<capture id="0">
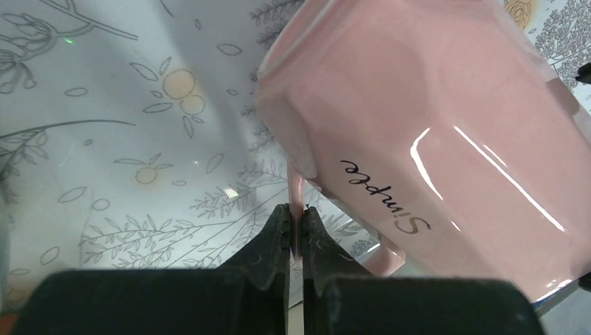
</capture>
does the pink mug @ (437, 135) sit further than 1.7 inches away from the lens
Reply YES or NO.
YES
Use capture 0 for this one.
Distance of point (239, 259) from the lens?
3.4 inches
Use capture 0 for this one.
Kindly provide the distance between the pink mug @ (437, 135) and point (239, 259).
2.3 inches
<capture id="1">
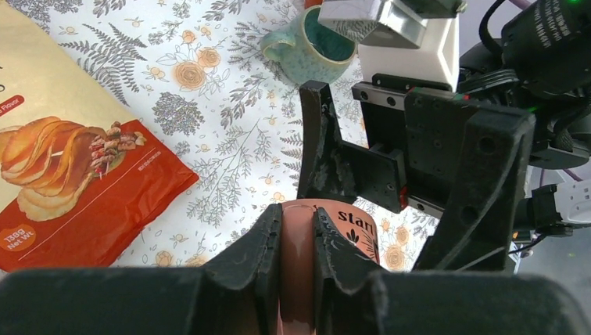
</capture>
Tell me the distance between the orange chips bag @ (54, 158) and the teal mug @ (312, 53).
12.7 inches
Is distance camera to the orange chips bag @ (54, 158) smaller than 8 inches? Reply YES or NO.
NO
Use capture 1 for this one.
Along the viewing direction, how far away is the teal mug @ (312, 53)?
17.7 inches
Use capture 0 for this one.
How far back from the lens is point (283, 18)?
5.4 inches
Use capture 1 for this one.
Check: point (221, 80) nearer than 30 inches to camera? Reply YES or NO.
YES
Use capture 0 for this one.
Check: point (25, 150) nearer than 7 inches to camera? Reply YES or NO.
YES
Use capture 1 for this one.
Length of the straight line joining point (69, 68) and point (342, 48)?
14.1 inches
